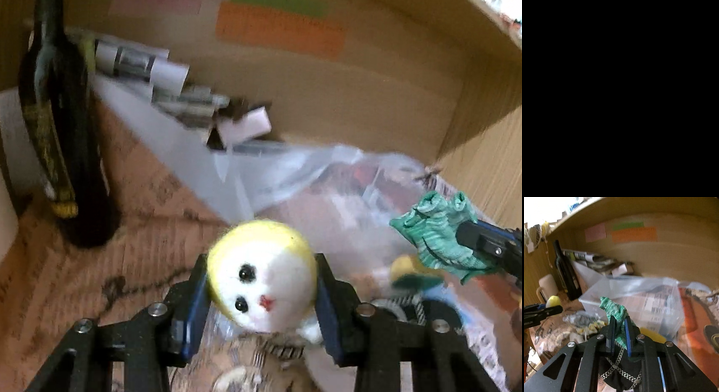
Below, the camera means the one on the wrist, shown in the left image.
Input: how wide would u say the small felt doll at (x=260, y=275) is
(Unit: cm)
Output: 4.1 cm
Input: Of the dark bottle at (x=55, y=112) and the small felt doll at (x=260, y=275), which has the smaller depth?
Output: the small felt doll
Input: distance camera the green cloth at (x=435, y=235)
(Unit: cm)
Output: 16.6 cm
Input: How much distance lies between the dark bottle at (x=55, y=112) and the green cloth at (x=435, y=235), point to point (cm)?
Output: 32.1 cm
